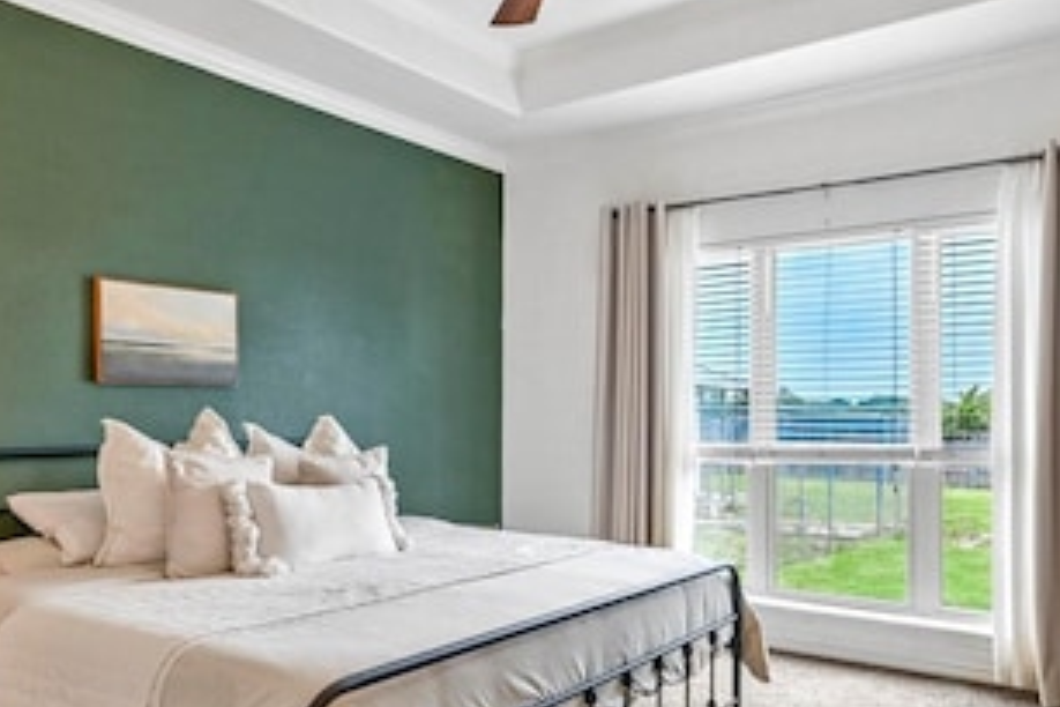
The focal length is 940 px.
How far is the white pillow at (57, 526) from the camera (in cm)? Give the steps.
Edges: (7, 507), (104, 507)
True size ≈ 34.6 cm
Apparent size = 104 − 7 = 97 px
Depth = focal length × true size / apparent size = 940 × 34.6 / 97 = 335.3 cm
